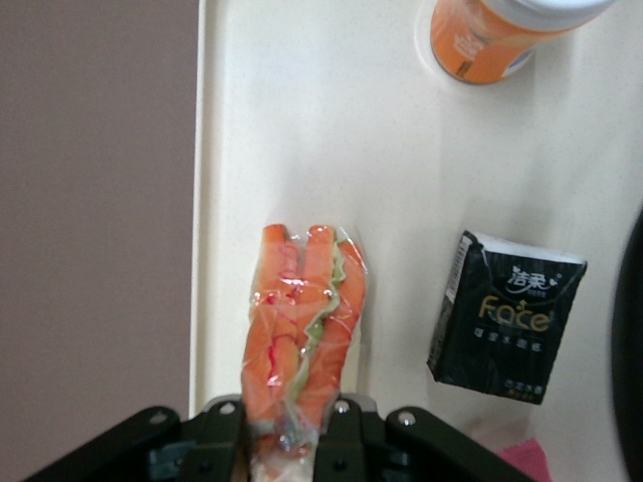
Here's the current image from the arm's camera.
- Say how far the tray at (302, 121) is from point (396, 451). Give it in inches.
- around 6.1in
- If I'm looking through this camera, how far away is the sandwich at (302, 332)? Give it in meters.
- around 0.141m
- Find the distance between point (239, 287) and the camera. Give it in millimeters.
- around 210mm
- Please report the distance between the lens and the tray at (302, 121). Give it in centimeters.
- around 19.8cm
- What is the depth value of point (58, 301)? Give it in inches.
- around 8.7in
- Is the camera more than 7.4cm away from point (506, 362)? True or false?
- true
